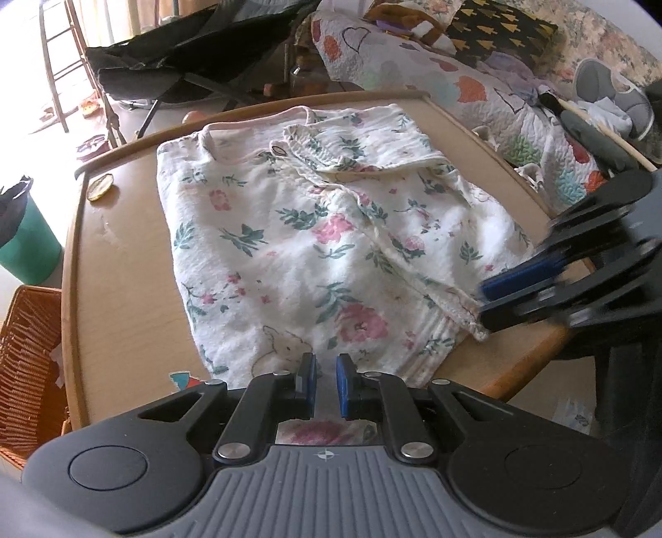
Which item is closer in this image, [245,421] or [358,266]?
[245,421]

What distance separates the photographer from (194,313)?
162 mm

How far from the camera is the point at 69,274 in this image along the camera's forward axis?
0.189 meters

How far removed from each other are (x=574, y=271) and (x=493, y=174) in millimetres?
143

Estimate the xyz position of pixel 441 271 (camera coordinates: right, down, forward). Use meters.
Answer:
(0.079, -0.011, 0.207)

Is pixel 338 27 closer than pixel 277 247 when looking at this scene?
No

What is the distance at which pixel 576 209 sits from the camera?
0.136 metres

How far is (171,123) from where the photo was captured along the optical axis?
104.7 centimetres

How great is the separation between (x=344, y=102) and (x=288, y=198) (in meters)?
0.210

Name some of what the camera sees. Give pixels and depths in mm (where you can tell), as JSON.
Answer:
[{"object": "white floral garment", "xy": [315, 244], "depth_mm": 201}, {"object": "quilted sofa", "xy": [476, 91], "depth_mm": 650}, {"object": "black folding chair", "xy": [186, 62], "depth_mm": 521}, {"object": "wicker basket", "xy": [29, 364]}, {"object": "round wooden table", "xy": [120, 257], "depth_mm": 207}, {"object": "green bin", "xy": [25, 244]}]

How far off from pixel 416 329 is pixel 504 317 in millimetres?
55

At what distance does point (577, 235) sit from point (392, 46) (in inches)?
37.85

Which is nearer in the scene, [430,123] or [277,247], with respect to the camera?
[277,247]

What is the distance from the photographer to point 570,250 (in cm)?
13.2

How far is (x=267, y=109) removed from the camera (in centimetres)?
31.6

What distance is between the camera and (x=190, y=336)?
0.596 feet

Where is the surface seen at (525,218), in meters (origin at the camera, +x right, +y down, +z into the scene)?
(0.205, -0.070, 0.270)

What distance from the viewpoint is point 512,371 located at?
18.3 cm
